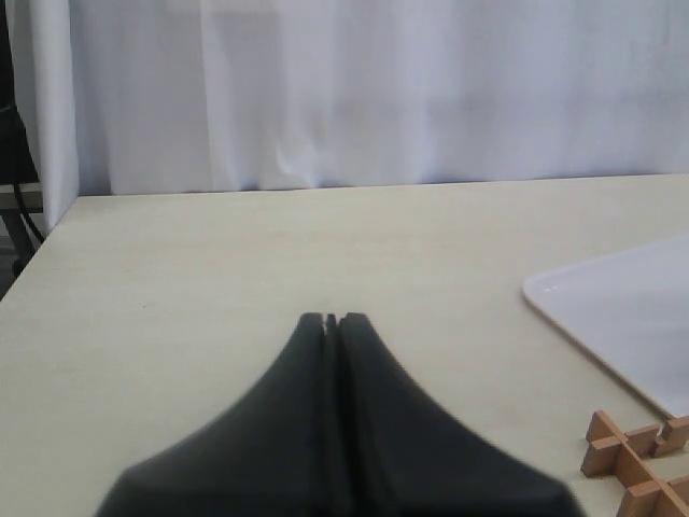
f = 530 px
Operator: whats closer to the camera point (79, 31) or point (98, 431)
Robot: point (98, 431)
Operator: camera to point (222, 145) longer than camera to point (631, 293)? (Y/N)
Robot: Y
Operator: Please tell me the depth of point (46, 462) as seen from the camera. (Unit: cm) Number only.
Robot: 33.7
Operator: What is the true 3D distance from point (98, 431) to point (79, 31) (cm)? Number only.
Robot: 45.5
